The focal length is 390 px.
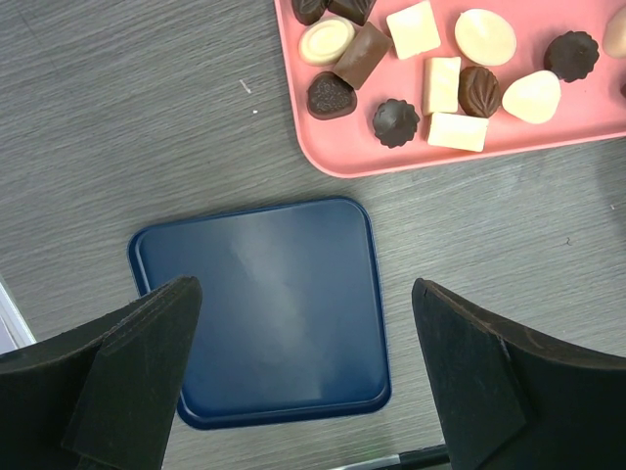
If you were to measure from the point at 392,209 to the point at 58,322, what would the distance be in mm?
291

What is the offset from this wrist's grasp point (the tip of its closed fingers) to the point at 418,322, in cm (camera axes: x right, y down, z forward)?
(4.2, 1.3, -0.8)

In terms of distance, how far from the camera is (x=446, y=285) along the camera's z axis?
0.296 m

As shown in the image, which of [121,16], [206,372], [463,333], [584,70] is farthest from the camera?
[206,372]

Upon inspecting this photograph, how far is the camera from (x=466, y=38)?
0.765 ft

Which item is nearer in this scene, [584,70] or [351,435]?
[584,70]

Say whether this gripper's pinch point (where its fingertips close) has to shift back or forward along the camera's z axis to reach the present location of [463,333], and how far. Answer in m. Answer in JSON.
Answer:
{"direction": "back", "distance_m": 0.049}

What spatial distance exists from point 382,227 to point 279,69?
132 mm

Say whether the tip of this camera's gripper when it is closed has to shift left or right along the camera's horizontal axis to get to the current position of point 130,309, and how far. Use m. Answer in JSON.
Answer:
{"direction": "left", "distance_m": 0.047}

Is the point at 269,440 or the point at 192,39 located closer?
the point at 192,39

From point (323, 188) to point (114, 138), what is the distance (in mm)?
155

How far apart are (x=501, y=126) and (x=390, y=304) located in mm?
150

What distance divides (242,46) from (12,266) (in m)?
0.253

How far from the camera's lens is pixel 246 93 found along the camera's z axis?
0.861ft

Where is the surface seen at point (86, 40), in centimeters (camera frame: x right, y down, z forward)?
(-15.4, -13.3, 25.7)

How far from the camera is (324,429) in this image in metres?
0.338

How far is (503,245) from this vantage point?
28.5 cm

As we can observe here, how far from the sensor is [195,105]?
0.266 metres

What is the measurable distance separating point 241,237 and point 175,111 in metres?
0.101

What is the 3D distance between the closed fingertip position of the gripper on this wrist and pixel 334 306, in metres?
0.160

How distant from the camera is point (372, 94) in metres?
0.257

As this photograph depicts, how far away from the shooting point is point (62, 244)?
30.0 cm

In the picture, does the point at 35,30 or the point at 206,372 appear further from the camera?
the point at 206,372

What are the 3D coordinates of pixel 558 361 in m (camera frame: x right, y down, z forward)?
(0.042, 0.022, 0.066)

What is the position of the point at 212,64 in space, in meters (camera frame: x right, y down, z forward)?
(-0.068, -0.117, 0.258)

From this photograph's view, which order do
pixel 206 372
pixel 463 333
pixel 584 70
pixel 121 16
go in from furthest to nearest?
1. pixel 206 372
2. pixel 121 16
3. pixel 584 70
4. pixel 463 333

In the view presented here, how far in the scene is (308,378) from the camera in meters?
0.324
